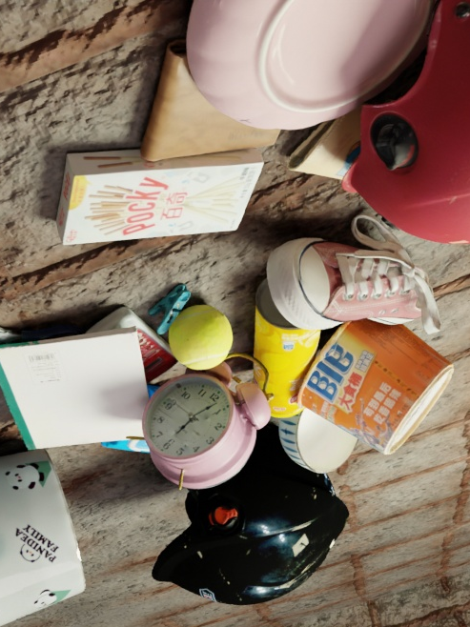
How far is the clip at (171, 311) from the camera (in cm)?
86.4
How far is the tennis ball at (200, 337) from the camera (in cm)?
88.7
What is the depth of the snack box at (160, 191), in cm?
70.5
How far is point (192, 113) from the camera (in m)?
0.63
